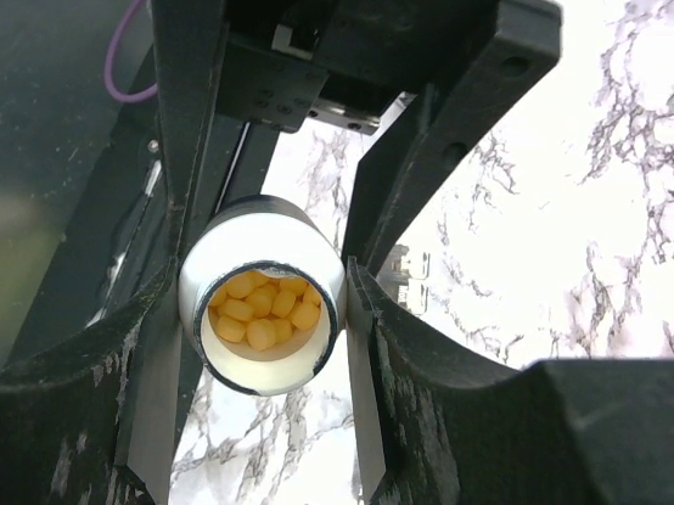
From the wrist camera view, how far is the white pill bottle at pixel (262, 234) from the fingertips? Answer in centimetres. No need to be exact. 3 centimetres
